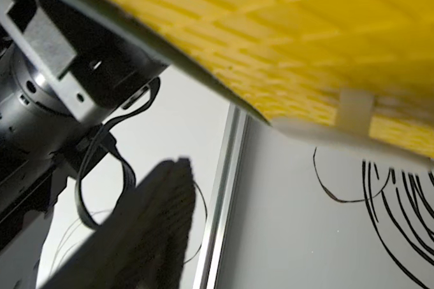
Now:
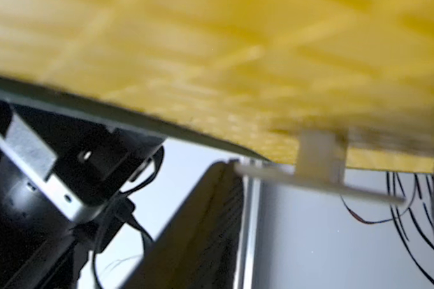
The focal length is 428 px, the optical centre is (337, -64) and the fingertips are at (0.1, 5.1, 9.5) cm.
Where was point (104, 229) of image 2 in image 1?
[90, 155]
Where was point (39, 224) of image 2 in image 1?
[23, 141]
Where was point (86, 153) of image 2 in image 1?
[97, 63]
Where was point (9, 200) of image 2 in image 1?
out of view
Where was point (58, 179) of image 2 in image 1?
[73, 77]
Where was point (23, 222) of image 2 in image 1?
[8, 138]
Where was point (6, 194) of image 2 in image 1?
out of view
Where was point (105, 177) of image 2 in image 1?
[115, 86]
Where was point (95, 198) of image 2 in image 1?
[107, 101]
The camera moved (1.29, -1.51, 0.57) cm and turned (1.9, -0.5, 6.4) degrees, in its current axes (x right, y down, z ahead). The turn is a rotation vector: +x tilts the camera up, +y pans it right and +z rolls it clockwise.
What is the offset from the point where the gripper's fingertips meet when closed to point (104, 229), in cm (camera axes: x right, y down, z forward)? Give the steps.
Same point in image 1: (90, 155)
Lens distortion: small, but non-square pixels can throw off triangulation
Depth by eye ≈ 20.9 cm
Right of the camera ≈ -11.4 cm
Down from the camera ≈ 13.4 cm
Offset = (right, down, depth) - fingertips = (-11.4, 13.4, 20.9) - (0.1, 5.1, 9.5) = (-11.5, 8.3, 11.4) cm
Between the fingers? no
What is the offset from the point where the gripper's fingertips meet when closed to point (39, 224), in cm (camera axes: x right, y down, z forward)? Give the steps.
Same point in image 1: (23, 141)
Lens distortion: small, but non-square pixels can throw off triangulation
Depth by eye ≈ 20.5 cm
Right of the camera ≈ -14.3 cm
Down from the camera ≈ 12.9 cm
Offset = (right, down, depth) - fingertips = (-14.3, 12.9, 20.5) - (0.1, 5.1, 9.5) = (-14.4, 7.8, 11.0) cm
Between the fingers? no
